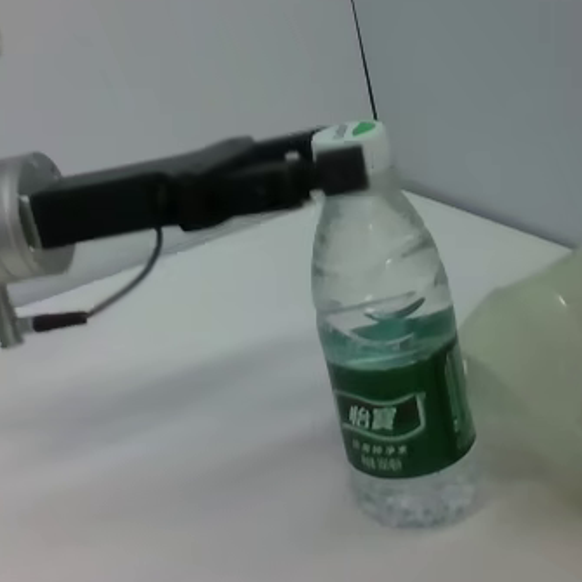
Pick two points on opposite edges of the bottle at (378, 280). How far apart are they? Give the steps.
True size ≈ 18.0 cm
Endpoints: (347, 125), (427, 525)
Size in pixels = √((427 - 347)² + (525 - 125)²) = 408 px
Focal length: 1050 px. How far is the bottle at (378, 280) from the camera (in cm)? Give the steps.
Depth = focal length × true size / size in pixels = 1050 × 18.0 / 408 = 46.3 cm
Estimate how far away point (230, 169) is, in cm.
44.3
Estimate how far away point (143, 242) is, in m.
0.871
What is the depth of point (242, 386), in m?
0.627
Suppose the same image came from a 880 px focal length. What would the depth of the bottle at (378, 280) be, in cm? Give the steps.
Depth = focal length × true size / size in pixels = 880 × 18.0 / 408 = 38.8 cm
